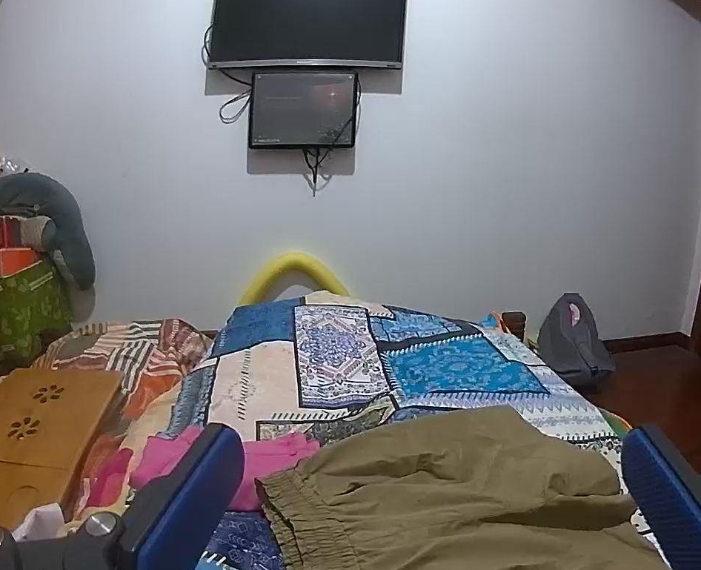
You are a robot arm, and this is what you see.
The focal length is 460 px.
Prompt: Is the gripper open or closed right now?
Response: The gripper is open.

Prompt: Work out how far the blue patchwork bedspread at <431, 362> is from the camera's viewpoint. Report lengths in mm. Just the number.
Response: 855

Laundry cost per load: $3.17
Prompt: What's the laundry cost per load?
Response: $3.17 per load

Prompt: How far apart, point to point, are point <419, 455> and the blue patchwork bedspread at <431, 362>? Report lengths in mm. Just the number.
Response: 339

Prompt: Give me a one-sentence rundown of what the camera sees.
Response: A blue-padded gripper faces a bed with a patchwork cover and some clothes on it, with two screens mounted on the white wall behind.

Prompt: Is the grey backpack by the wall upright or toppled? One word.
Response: Upright

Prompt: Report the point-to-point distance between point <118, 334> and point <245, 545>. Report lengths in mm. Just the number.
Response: 931

